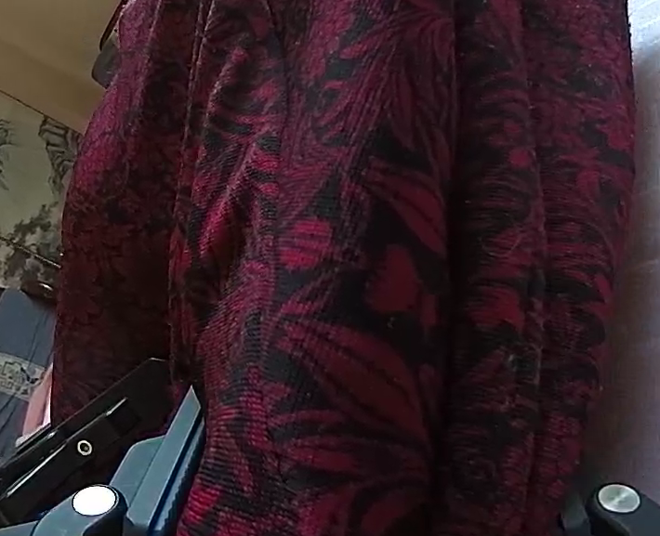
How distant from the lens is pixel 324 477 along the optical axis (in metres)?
0.073

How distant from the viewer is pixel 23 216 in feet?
5.278

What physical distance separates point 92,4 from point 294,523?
64.95 inches

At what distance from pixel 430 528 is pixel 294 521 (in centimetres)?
2.2

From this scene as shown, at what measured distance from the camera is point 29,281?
1607 mm

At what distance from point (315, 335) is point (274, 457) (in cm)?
1.7

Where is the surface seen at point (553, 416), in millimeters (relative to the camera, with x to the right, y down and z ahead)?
(36, 24, 86)

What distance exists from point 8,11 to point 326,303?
1816 mm

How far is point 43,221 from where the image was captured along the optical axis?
1.641 m

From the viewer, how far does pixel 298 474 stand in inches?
2.87

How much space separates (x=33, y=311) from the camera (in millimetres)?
1383

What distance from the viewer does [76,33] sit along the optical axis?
1475 millimetres

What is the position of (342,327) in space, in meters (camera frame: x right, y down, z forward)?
(0.002, 0.008, 0.076)

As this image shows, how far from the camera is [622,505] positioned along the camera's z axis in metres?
0.074

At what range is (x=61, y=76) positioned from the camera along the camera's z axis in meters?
1.631

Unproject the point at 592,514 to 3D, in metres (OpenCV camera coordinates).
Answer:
(0.039, 0.038, 0.075)
